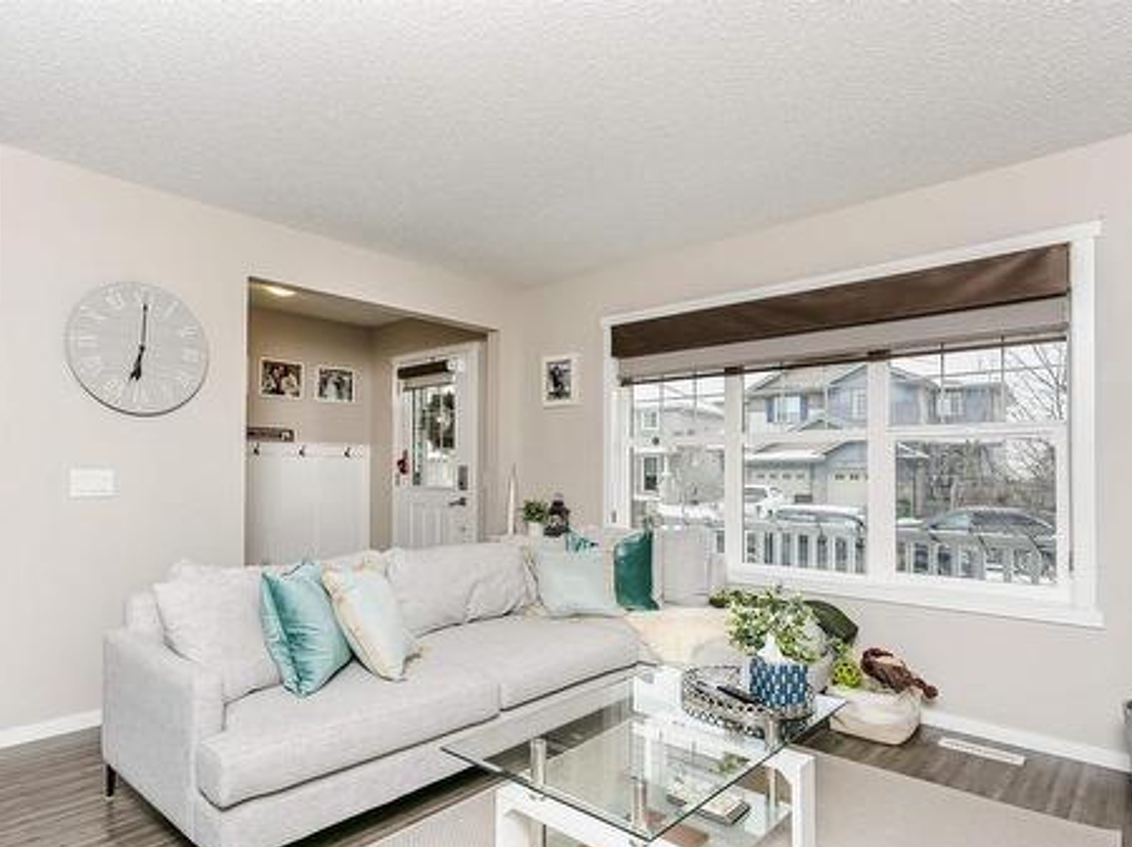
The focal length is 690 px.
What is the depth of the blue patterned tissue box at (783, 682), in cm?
219.5
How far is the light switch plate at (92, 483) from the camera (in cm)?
317.8
